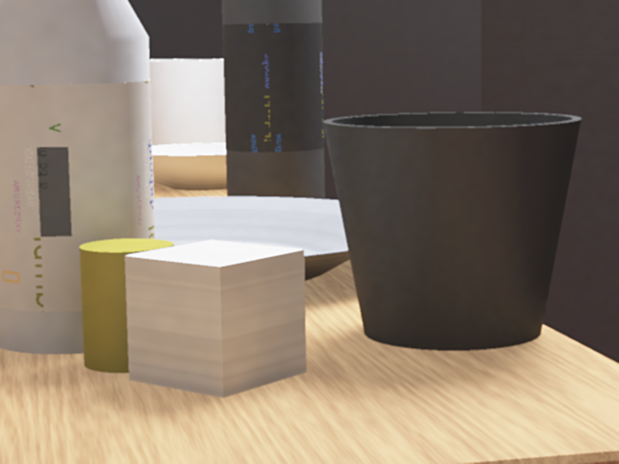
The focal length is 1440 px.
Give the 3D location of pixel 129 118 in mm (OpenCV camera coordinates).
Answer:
(-62, -39, 500)

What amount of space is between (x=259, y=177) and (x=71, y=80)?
37.1cm

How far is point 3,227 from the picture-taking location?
1.639 feet

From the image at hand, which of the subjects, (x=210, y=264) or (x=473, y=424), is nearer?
(x=473, y=424)

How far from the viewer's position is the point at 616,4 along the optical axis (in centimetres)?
128.2

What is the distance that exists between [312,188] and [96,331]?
404mm

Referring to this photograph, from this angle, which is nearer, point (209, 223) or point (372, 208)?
point (372, 208)

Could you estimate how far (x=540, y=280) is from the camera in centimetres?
49.9

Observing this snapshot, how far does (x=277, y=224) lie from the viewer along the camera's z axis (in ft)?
2.456

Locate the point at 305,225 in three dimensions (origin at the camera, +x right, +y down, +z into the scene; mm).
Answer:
(-2, -3, 739)

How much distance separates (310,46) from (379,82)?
2945 millimetres

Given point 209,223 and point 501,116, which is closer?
point 501,116

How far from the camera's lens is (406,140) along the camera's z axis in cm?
47.4

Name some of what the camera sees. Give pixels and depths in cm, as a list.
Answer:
- cup (453, 222): 47.8 cm

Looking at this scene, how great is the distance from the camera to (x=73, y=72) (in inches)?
19.13

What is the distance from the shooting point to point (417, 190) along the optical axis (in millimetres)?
478

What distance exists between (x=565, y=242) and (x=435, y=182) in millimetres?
973

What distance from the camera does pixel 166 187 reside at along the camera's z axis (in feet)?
3.452
